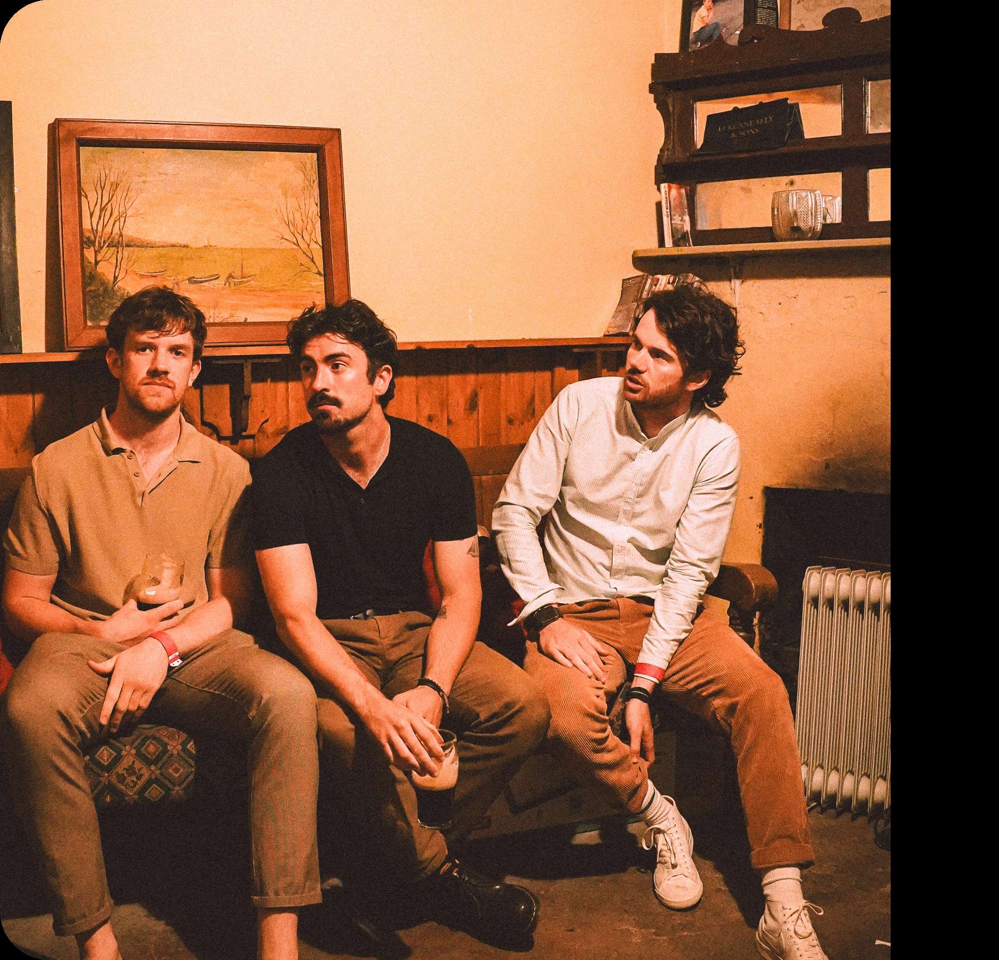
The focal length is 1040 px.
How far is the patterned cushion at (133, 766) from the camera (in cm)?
221.9
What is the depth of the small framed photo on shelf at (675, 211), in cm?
367.0
